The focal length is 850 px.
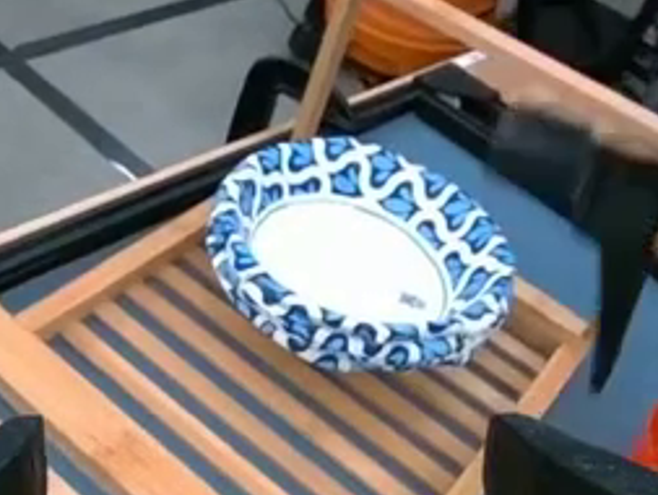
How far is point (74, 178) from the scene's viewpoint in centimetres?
214.5

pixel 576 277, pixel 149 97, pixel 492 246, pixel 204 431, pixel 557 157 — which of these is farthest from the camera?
pixel 149 97

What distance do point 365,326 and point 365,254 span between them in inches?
4.37

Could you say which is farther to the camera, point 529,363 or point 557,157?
point 529,363

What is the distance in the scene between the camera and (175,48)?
2852 mm

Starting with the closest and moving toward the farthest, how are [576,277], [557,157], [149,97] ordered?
[557,157], [576,277], [149,97]

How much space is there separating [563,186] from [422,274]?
0.819ft

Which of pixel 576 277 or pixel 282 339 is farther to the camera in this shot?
pixel 576 277

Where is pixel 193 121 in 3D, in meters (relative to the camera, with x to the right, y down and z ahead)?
(-0.414, -0.378, 2.546)

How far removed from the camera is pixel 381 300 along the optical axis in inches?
21.43

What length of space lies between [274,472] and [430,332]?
11.7 centimetres

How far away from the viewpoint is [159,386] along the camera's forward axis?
0.479m

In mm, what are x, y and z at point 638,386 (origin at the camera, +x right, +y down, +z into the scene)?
(213, 99, 625)

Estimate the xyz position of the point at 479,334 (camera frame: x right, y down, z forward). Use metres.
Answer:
(0.084, 0.051, 0.502)

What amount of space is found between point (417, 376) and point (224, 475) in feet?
0.533

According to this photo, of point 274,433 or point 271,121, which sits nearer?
point 274,433

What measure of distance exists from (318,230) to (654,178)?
273 millimetres

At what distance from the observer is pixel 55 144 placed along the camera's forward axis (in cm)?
222.5

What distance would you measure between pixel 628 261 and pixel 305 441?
225mm

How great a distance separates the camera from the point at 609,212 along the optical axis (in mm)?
331

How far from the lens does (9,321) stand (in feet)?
0.870

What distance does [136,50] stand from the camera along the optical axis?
9.032ft

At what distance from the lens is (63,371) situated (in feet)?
0.846
